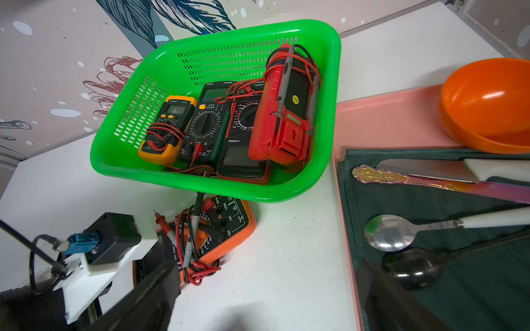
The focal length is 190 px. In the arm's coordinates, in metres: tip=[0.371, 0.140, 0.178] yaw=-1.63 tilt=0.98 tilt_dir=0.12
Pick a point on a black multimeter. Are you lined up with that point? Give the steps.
Black multimeter: at (210, 117)
Spot straight below the gripper: (301, 270)
Error right in the picture ≈ -0.125 m
Error up in the picture ≈ 0.207 m
Picture right, in the arm's axes = (cos(yaw), sin(yaw)) = (cos(-1.63), sin(-1.63)) = (-0.059, -0.998)
Picture up, in the arm's axes = (-sin(yaw), cos(yaw)) = (0.998, -0.059)
Move = error right × picture right + error up × picture up = -0.125 × (-0.059, -0.998) + 0.207 × (0.998, -0.059) = (0.214, 0.113) m
New position = tip + move = (0.371, 0.140) + (0.214, 0.113) = (0.585, 0.253) m
Distance to move = √(0.214² + 0.113²) = 0.242 m
Lined up (within 0.02 m)? 0.242 ≥ 0.02, so no
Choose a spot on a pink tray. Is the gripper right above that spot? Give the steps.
Pink tray: at (394, 120)
Spot straight below the gripper: (301, 270)
Error right in the picture ≈ 0.156 m
Error up in the picture ≈ 0.187 m
Picture right, in the arm's axes = (cos(yaw), sin(yaw)) = (cos(-1.63), sin(-1.63)) = (-0.059, -0.998)
Picture up, in the arm's axes = (-sin(yaw), cos(yaw)) = (0.998, -0.059)
Move = error right × picture right + error up × picture up = 0.156 × (-0.059, -0.998) + 0.187 × (0.998, -0.059) = (0.177, -0.167) m
New position = tip + move = (0.371, 0.140) + (0.177, -0.167) = (0.548, -0.027) m
Distance to move = √(0.177² + (-0.167)²) = 0.243 m
Lined up (within 0.02 m)? 0.243 ≥ 0.02, so no
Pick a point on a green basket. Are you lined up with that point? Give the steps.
Green basket: at (199, 60)
Spot straight below the gripper: (301, 270)
Error right in the picture ≈ -0.159 m
Error up in the picture ≈ 0.333 m
Picture right, in the arm's axes = (cos(yaw), sin(yaw)) = (cos(-1.63), sin(-1.63)) = (-0.059, -0.998)
Picture up, in the arm's axes = (-sin(yaw), cos(yaw)) = (0.998, -0.059)
Move = error right × picture right + error up × picture up = -0.159 × (-0.059, -0.998) + 0.333 × (0.998, -0.059) = (0.342, 0.139) m
New position = tip + move = (0.371, 0.140) + (0.342, 0.139) = (0.713, 0.279) m
Distance to move = √(0.342² + 0.139²) = 0.369 m
Lined up (within 0.02 m)? 0.369 ≥ 0.02, so no
